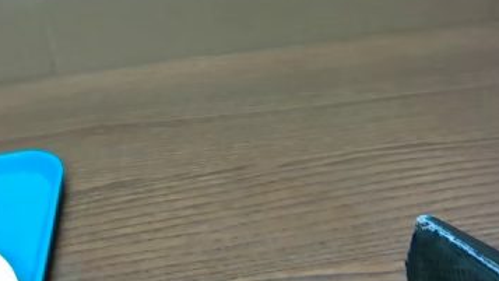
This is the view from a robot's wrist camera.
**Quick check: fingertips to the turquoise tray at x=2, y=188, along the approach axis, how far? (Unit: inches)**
10.4in

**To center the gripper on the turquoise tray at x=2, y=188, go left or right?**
left

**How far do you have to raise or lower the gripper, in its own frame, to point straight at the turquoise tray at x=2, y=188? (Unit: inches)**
down by 7.9in

